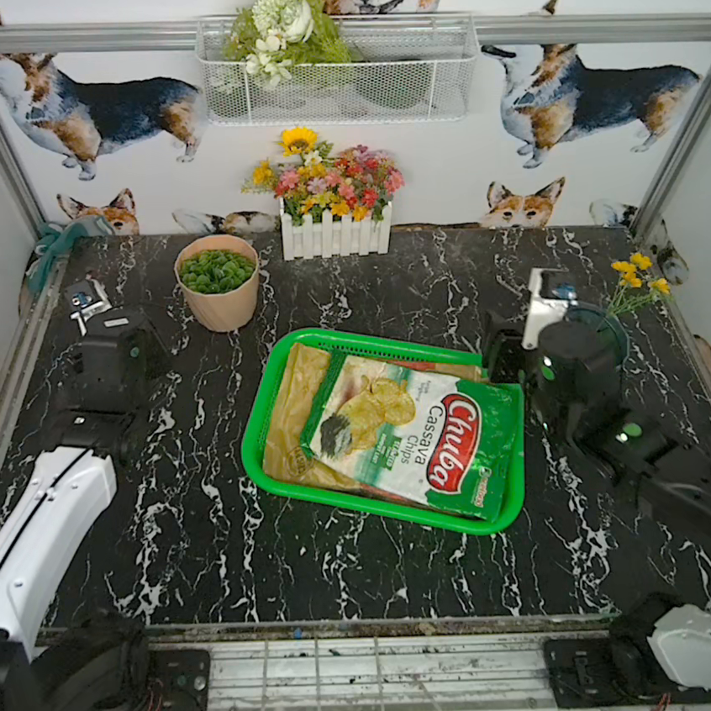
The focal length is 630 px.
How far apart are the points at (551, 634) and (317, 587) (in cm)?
30.1
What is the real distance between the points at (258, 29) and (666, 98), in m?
0.71
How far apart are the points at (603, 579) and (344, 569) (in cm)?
34.4
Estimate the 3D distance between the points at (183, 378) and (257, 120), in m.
0.43
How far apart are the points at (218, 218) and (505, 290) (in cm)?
57.0
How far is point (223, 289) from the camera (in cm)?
100.3
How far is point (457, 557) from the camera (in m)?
0.85
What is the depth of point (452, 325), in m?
1.10
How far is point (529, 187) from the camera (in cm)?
121.6
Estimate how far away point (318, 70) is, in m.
0.86
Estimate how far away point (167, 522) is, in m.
0.88
